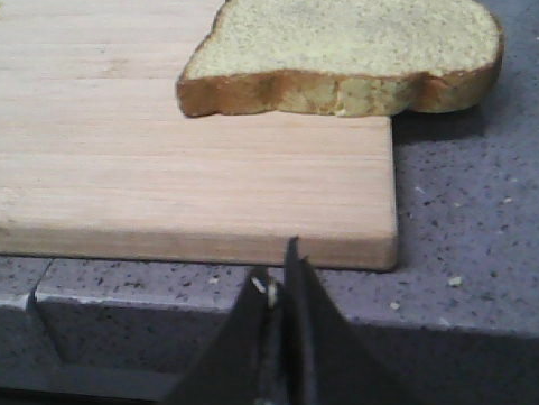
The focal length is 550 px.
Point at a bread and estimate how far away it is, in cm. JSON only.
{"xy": [347, 47], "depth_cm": 25.5}
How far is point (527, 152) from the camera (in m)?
0.233
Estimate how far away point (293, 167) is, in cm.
21.1
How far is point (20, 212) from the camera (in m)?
0.200
